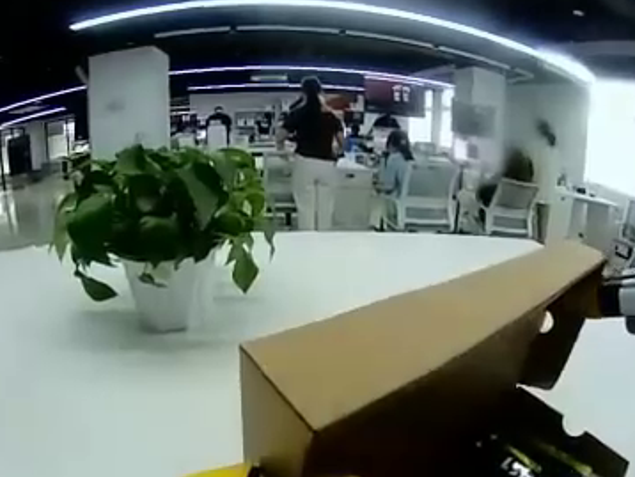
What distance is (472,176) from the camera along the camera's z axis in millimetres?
3412

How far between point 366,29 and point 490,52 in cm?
178.4

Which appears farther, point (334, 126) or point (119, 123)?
point (119, 123)

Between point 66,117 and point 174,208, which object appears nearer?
point 174,208

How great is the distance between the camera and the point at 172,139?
17.058ft

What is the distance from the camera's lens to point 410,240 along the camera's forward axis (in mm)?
1096

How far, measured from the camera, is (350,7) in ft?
11.389

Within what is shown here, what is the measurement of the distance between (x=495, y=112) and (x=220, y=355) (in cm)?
381.4

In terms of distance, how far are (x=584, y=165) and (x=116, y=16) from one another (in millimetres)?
5840

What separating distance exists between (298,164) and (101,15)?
9.549 ft

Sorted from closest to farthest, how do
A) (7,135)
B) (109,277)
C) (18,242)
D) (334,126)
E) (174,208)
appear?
(174,208) → (109,277) → (334,126) → (18,242) → (7,135)

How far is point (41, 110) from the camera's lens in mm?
4344

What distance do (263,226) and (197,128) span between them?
203.92 inches

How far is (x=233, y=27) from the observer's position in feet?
14.491

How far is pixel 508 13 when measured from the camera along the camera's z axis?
11.150 feet

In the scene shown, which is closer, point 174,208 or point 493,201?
point 174,208

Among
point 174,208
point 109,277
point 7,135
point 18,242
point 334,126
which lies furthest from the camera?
point 7,135

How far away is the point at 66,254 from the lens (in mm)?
896

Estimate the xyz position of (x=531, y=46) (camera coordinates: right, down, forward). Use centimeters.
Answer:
(267.2, -245.2, 364.4)

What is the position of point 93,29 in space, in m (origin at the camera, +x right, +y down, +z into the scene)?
(-2.801, -2.922, 3.728)

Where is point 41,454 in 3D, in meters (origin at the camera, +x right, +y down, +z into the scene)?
(-0.300, 0.228, 0.274)

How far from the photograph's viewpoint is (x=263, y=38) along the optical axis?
15.720 ft

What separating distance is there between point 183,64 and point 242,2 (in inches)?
82.24
